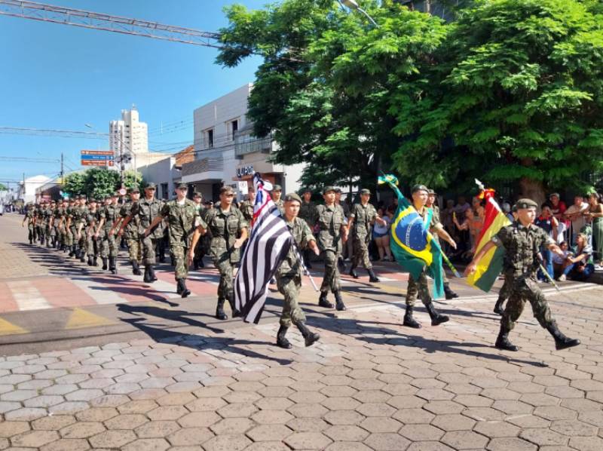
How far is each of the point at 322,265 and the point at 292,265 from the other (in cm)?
845

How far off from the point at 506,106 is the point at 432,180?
95.7 inches

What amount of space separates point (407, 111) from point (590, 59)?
4.15m

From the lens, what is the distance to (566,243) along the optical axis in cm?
1113

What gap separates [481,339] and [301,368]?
8.01ft

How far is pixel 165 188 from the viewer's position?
44.2 m

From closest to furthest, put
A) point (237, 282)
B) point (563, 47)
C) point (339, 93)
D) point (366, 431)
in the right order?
point (366, 431) < point (237, 282) < point (563, 47) < point (339, 93)

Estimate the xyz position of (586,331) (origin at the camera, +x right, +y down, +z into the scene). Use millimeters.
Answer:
(3673, 1363, 6488)

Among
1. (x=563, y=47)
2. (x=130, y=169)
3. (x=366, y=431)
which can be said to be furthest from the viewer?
(x=130, y=169)

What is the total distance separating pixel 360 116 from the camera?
16.2 m

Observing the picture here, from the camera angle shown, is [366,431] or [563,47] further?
[563,47]

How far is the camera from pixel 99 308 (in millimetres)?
7781

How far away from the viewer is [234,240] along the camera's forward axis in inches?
286

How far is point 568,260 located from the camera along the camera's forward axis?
10531 mm

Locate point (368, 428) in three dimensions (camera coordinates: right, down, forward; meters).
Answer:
(0.49, 1.46, 3.63)

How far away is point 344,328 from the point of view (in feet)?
21.7

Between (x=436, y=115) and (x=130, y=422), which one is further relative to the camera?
(x=436, y=115)

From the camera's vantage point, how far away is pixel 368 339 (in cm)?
607

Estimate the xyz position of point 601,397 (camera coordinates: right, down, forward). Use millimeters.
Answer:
(2492, 1426, 4191)

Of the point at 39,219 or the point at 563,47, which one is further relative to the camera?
the point at 39,219

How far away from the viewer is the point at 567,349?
18.4ft

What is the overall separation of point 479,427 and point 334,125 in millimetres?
15347

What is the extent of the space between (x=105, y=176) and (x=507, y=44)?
44.9 meters
